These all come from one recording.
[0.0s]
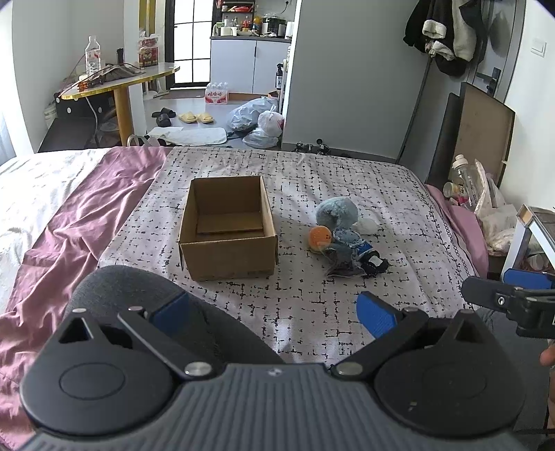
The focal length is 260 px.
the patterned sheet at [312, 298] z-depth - 43 cm
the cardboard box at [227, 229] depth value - 53 cm
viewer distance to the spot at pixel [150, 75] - 72 cm
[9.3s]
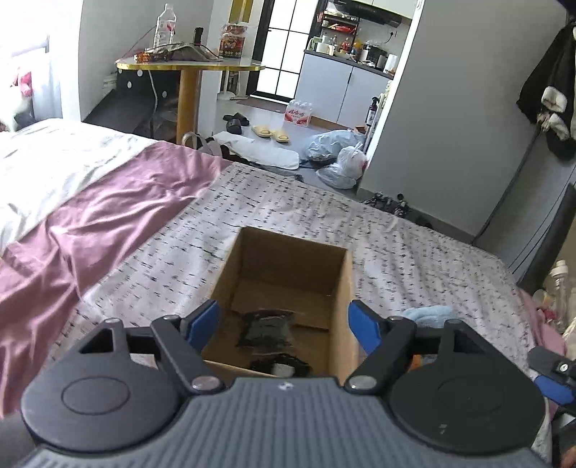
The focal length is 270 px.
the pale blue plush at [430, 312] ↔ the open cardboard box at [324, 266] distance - 17 cm
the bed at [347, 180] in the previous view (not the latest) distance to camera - 73 cm
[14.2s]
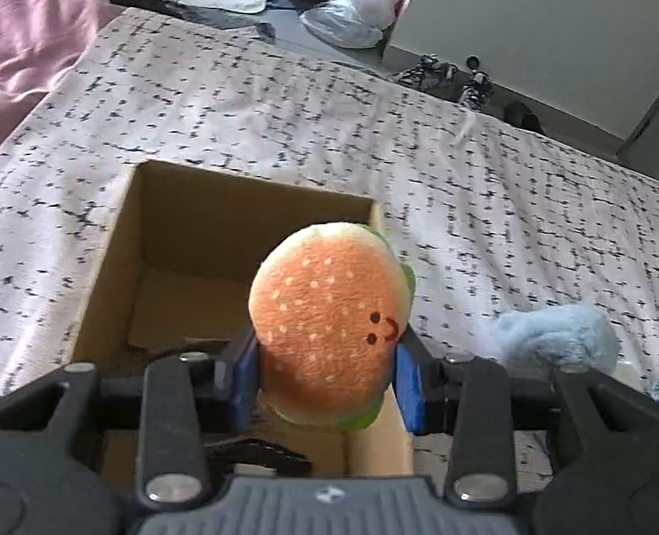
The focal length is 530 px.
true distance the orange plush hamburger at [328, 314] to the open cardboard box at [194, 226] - 21 cm
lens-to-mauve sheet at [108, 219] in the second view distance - 43 cm
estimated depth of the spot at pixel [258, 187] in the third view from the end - 54 cm
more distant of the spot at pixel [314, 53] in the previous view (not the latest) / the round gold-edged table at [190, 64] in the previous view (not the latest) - The spot at pixel [314, 53] in the previous view (not the latest)
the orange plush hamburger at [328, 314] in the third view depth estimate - 13 cm
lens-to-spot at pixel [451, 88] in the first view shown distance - 106 cm
